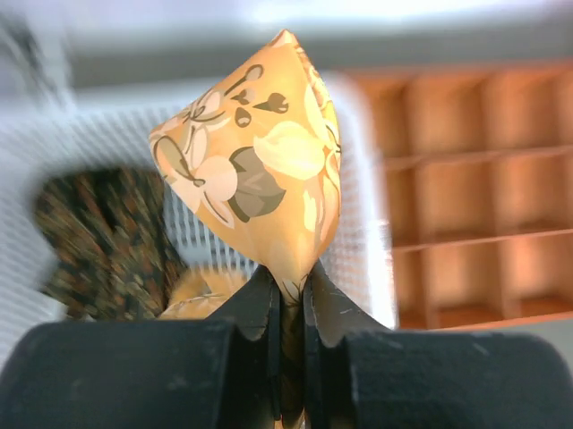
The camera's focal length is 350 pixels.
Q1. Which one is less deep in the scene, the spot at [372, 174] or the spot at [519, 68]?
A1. The spot at [372, 174]

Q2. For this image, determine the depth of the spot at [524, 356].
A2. Around 1.3 inches

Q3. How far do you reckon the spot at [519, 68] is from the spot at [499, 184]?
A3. Around 4.9 inches

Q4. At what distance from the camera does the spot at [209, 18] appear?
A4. Around 15.0 inches

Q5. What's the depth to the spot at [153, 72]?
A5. Around 15.0 inches

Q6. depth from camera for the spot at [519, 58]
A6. Around 16.3 inches

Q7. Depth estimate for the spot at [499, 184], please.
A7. Around 14.7 inches

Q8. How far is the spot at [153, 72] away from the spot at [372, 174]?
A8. Around 10.6 inches

